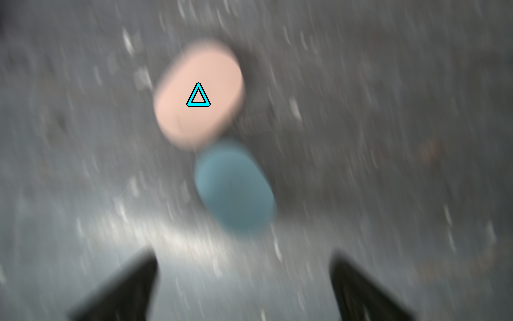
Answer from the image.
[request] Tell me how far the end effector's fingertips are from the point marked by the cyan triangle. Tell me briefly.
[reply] Something like 9 centimeters.
